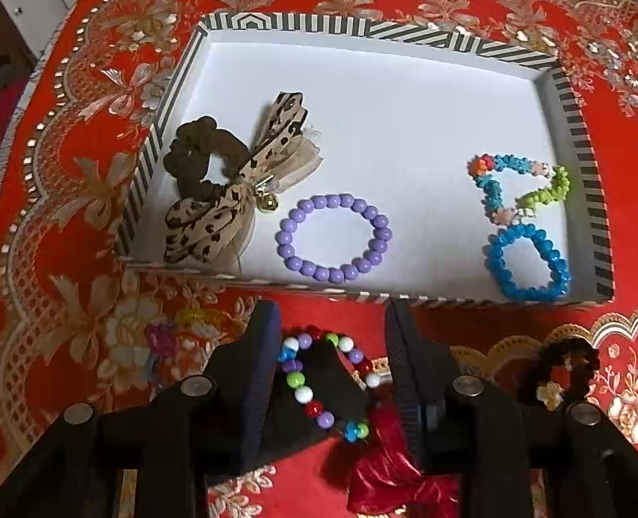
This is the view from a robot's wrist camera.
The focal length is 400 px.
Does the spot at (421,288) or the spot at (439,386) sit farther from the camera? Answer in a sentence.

Seen from the camera, of the spot at (421,288) and the spot at (439,386) the further one is the spot at (421,288).

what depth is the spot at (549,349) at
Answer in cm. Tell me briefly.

The depth at the spot at (549,349) is 23.8 centimeters.

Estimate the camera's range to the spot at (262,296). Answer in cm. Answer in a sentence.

The spot at (262,296) lies at roughly 25.6 centimeters from the camera.

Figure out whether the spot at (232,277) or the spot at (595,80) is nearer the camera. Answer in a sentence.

The nearer to the camera, of the spot at (595,80) and the spot at (232,277), is the spot at (232,277).

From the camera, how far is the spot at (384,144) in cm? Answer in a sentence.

From the viewpoint of this photo, the spot at (384,144) is 28.9 centimeters away.

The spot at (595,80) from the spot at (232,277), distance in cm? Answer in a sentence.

The vector from the spot at (595,80) to the spot at (232,277) has a length of 41.7 centimeters.

